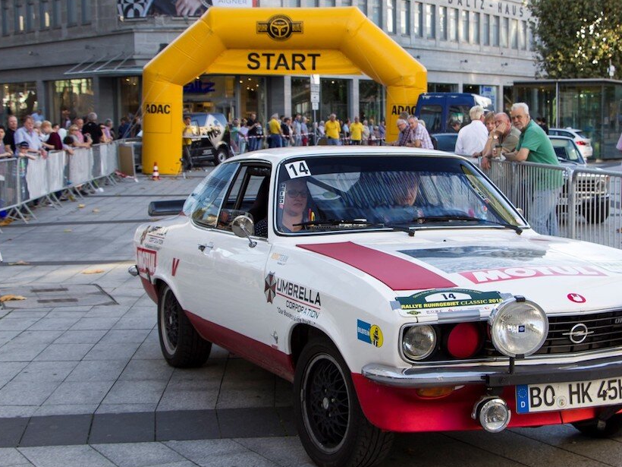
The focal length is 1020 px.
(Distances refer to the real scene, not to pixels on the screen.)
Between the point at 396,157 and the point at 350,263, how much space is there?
4.57 ft

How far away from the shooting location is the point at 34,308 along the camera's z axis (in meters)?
9.72

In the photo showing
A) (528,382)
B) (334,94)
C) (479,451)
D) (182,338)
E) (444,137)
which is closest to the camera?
(528,382)

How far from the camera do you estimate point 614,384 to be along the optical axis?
4.66 metres

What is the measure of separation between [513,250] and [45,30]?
50744mm

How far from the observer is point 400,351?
4.33m

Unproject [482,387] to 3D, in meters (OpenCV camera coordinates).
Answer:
(0.75, 0.68, 4.46)

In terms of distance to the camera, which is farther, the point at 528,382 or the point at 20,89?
the point at 20,89

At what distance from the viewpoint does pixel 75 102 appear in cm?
5105

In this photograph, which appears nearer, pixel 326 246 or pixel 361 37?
pixel 326 246

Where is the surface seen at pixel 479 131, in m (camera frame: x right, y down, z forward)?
(2.49, -1.50, 14.95)

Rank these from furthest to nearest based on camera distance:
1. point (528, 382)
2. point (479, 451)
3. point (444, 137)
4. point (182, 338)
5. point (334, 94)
point (334, 94)
point (444, 137)
point (182, 338)
point (479, 451)
point (528, 382)

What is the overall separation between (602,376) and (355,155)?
220cm

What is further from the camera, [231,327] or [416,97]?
[416,97]

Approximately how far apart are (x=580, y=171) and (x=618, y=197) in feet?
1.76

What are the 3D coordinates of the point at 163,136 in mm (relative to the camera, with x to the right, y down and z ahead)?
(-4010, -2648, 28033)

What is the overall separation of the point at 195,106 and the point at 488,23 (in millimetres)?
26320

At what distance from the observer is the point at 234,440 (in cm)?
561

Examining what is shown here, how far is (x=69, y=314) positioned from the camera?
30.8ft

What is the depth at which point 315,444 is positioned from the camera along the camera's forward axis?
503cm

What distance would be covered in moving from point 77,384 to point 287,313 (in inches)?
88.1

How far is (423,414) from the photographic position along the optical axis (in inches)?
175

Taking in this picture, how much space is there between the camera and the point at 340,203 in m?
5.87
